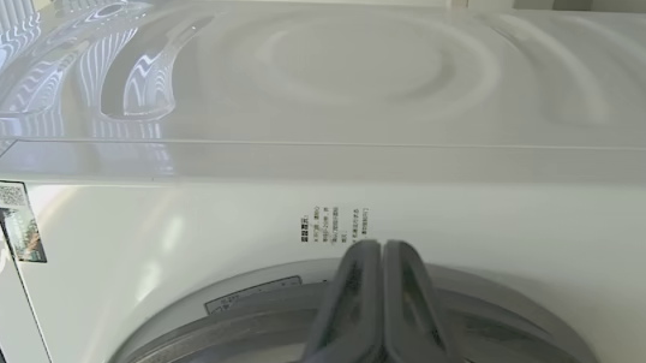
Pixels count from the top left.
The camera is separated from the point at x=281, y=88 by 48.5 centimeters.
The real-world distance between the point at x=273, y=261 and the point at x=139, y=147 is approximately 12.1 centimeters.
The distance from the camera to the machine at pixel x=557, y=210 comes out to 37.6 centimeters.
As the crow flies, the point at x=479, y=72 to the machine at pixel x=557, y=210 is 17.8 centimeters.
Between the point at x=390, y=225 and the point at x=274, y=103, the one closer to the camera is the point at x=390, y=225.
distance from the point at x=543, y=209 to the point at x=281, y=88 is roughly 23.0 centimeters
